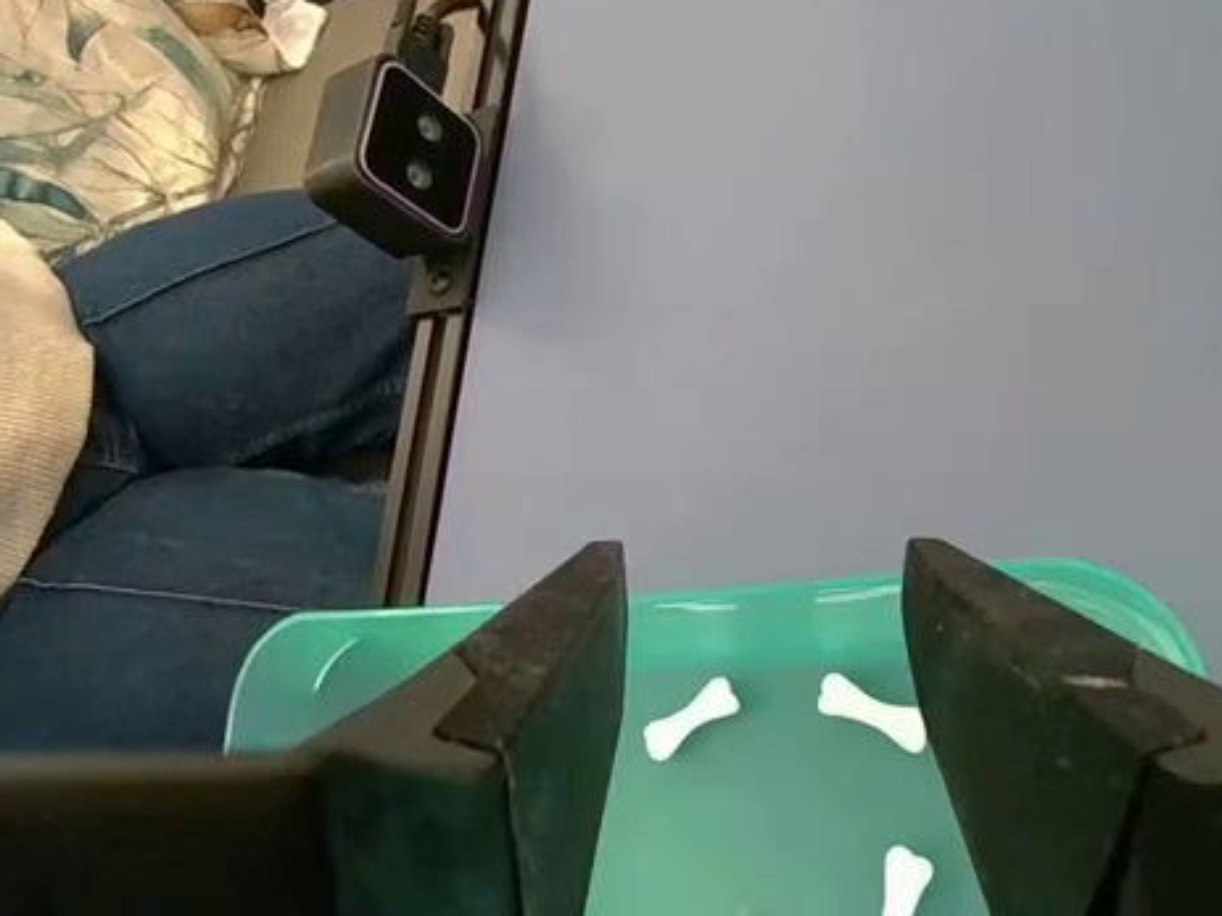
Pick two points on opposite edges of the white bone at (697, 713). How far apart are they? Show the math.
Real span ≈ 2.6 cm
Edges: (647, 748), (732, 690)
Apparent span = √((732 − 647)² + (748 − 690)²) = 103 px
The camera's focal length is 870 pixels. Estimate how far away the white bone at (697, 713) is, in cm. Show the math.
Depth = focal length × real span ÷ apparent span = 870 × 2.6 ÷ 103 = 22.0 cm
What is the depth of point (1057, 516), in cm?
19.1
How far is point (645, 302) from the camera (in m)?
0.260
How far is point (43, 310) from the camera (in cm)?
44.0
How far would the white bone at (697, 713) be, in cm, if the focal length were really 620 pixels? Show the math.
Depth = focal length × real span ÷ apparent span = 620 × 2.6 ÷ 103 = 15.7 cm
